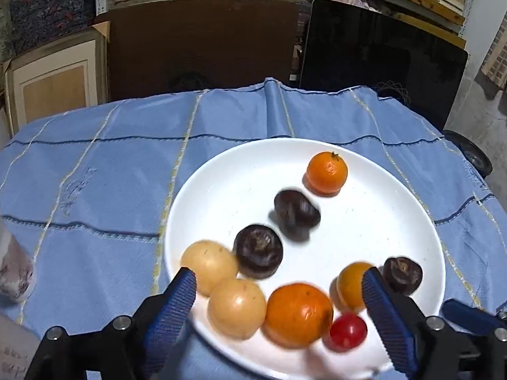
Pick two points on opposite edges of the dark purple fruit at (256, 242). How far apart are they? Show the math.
Physical span ≈ 4.5 cm
Edges: (251, 224), (267, 277)
Span in pixels = sqrt((267 - 251)^2 + (277 - 224)^2) = 55 px
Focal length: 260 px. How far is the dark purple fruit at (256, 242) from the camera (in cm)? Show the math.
Depth = focal length * physical span / span in pixels = 260 * 4.5 / 55 = 21.3 cm
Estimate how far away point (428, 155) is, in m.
0.384
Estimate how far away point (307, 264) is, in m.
0.224
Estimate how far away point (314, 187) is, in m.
0.274
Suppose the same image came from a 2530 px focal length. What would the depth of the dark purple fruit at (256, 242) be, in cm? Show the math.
Depth = focal length * physical span / span in pixels = 2530 * 4.5 / 55 = 207.0 cm
